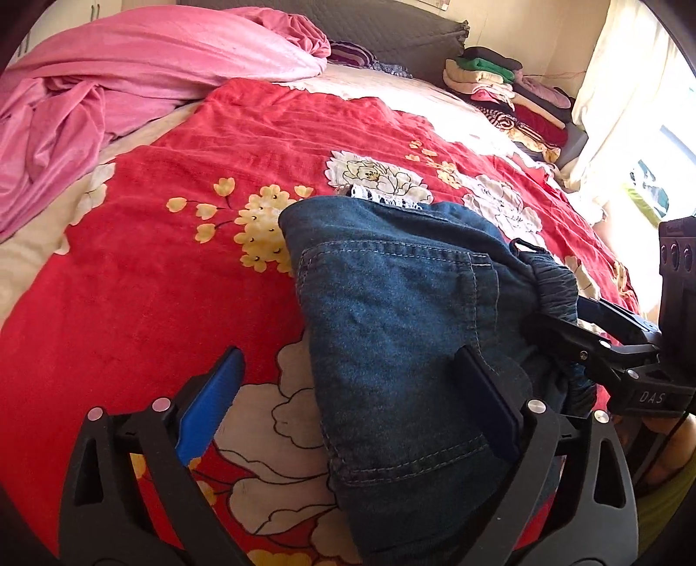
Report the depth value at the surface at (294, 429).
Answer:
0.106 meters
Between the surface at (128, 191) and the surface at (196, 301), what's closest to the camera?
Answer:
the surface at (196, 301)
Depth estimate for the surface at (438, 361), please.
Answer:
0.101 meters
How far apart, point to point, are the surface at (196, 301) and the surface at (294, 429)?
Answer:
0.092 meters
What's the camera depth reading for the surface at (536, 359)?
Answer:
0.106 meters
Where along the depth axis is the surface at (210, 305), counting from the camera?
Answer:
0.141 meters
